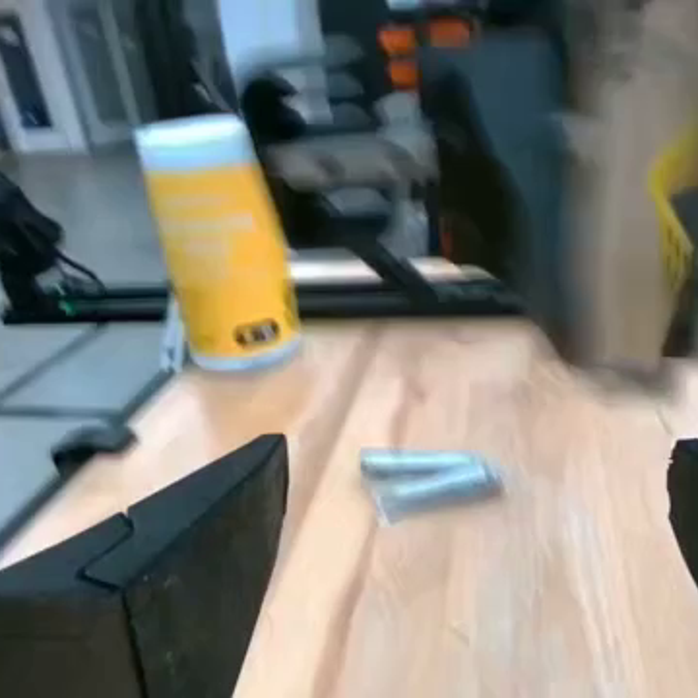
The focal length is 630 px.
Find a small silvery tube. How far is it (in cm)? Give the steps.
Position in the image: (470, 483)
Edge pixels: (376, 506), (496, 474)
Span in pixels = √((496 − 376)² + (506 − 474)²) = 124 px
Actual span ≈ 8.0 cm
Distance from the camera = focal length × actual span / span in pixels = 630 × 8.0 / 124 = 40.6 cm
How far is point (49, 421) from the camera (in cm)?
217.3
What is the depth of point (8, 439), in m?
2.096
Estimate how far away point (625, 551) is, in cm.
34.7
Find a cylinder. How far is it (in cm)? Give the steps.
Position in the image: (220, 229)
Edge pixels: (190, 118), (255, 367)
Span in pixels = √((255 − 190)² + (367 − 118)²) = 257 px
Actual span ≈ 21.7 cm
Distance from the camera = focal length × actual span / span in pixels = 630 × 21.7 / 257 = 53.2 cm
